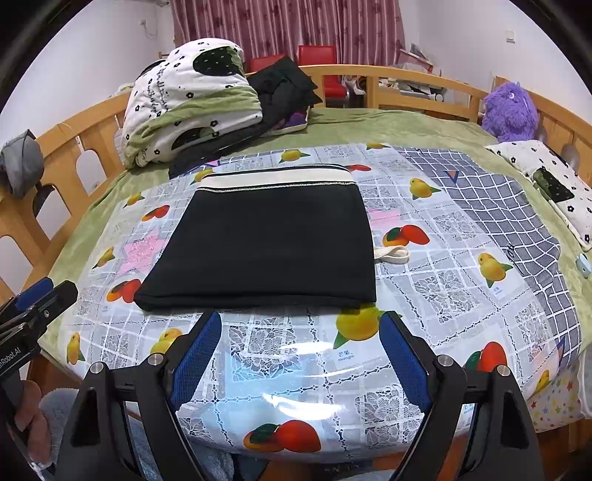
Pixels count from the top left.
Operator: Estimate the distance from the camera to the surface at 413,249.
A. 49.8 cm
B. 32.5 cm
Robot: B.
Operator: Which sits further from the lens, the surface at 137,300 or the surface at 128,136?
A. the surface at 137,300
B. the surface at 128,136
Robot: B.
Operator: Depth of the surface at 149,243 from the viewer?
A. 40.1 cm
B. 27.0 cm
C. 12.3 cm
D. 18.2 cm
Robot: A.
Operator: What is the distance between the surface at 413,249 and the surface at 149,243, measured point to point?
A. 49.4 cm
B. 76.8 cm
Robot: A.
